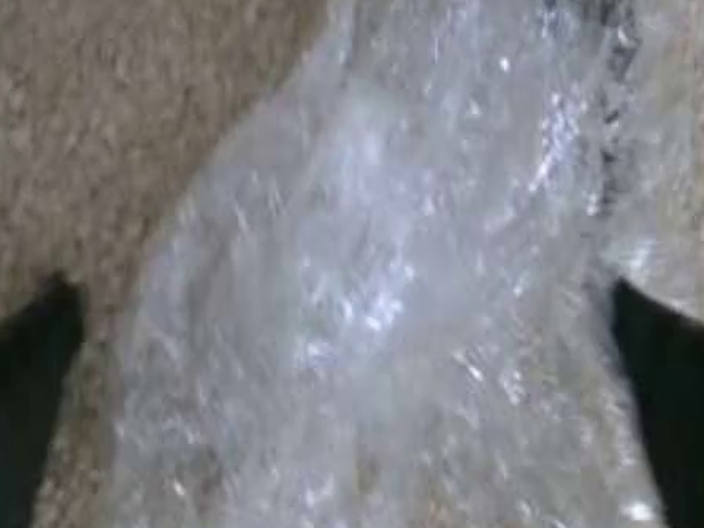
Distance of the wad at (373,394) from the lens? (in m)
Roughly 0.149 m.

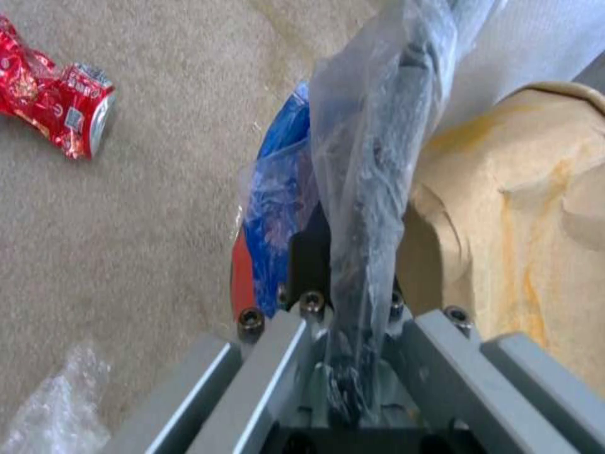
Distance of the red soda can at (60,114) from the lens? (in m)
Roughly 0.282 m.

